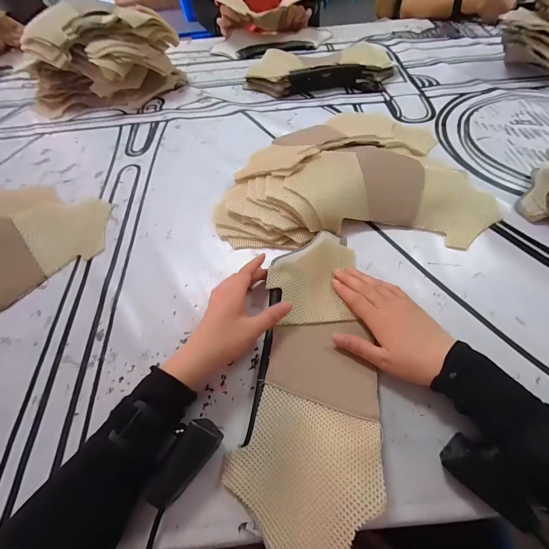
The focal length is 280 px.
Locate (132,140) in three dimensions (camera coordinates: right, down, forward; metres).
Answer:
(-0.294, -0.279, 0.585)

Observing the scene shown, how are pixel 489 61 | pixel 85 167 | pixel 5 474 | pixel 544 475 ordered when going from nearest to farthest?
pixel 544 475, pixel 5 474, pixel 85 167, pixel 489 61

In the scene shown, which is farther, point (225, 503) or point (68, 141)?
point (68, 141)

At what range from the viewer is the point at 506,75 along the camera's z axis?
24.53 inches

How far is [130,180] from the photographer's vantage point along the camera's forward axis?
515mm

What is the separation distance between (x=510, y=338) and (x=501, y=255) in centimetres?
11.8

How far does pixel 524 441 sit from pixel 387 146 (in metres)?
0.425

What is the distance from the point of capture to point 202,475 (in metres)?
0.282

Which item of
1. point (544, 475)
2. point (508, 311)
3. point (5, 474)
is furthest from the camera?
point (508, 311)

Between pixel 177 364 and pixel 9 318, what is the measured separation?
27.5cm

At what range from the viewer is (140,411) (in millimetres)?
257

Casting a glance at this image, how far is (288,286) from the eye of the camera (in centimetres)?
35.9

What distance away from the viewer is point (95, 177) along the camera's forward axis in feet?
1.719

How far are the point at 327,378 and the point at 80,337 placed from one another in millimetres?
307

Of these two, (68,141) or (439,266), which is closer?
(439,266)

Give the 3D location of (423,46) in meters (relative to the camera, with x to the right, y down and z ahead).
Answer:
(0.404, -0.619, 0.724)

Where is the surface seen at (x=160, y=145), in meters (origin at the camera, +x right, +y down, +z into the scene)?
(-0.229, -0.262, 0.566)

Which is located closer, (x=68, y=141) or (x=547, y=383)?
(x=547, y=383)

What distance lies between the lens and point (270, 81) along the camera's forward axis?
622 millimetres

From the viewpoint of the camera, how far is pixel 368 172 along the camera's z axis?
0.415 meters

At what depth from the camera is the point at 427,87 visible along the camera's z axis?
2.051 ft

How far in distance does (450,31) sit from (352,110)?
0.507m

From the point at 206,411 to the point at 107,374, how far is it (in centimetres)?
12.8
